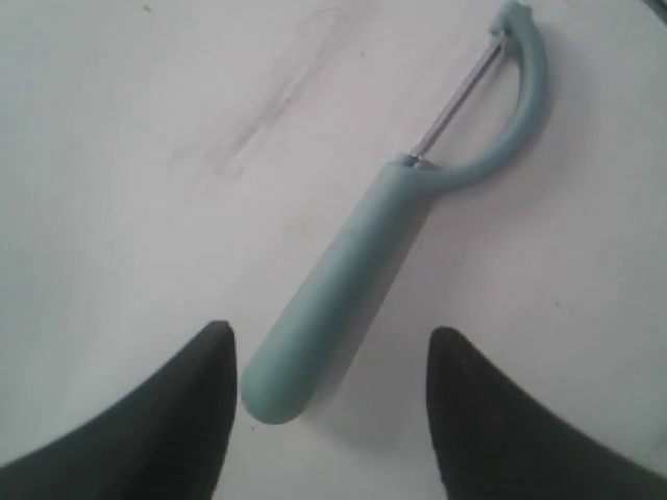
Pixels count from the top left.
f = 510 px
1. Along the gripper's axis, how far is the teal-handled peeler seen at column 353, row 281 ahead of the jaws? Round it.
roughly 5cm
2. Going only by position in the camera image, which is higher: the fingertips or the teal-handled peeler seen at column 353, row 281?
the teal-handled peeler seen at column 353, row 281
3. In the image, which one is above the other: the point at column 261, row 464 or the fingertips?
the fingertips
